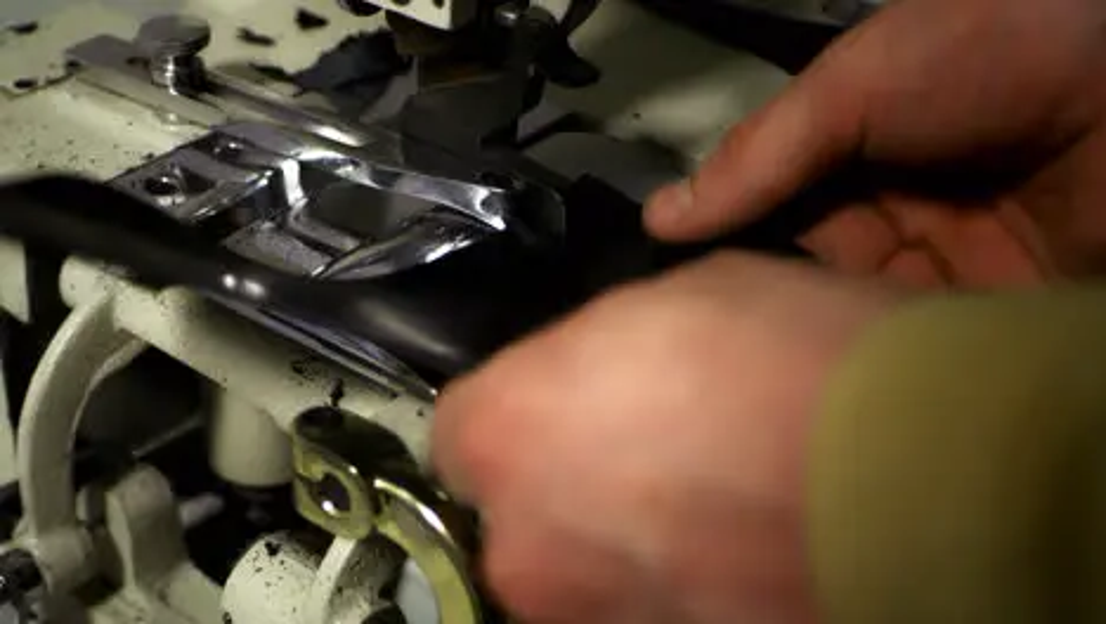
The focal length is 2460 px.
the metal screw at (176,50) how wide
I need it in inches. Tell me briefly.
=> Somewhere near 0.6 inches.
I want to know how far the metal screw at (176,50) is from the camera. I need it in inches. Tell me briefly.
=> Around 22.3 inches.
